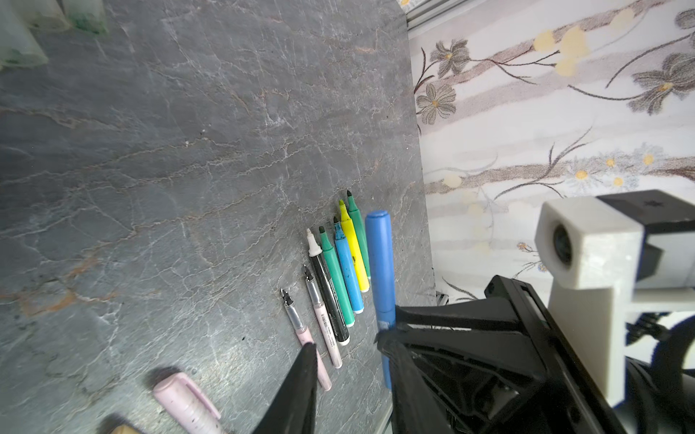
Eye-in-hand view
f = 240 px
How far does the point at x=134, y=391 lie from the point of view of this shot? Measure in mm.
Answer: 138 mm
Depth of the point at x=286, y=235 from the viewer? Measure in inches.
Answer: 9.3 in
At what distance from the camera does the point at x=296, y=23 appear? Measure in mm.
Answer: 267 mm
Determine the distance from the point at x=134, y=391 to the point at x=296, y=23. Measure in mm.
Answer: 324 mm
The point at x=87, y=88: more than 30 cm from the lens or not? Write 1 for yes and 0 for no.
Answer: 0
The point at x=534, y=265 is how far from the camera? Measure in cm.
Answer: 60.2 cm
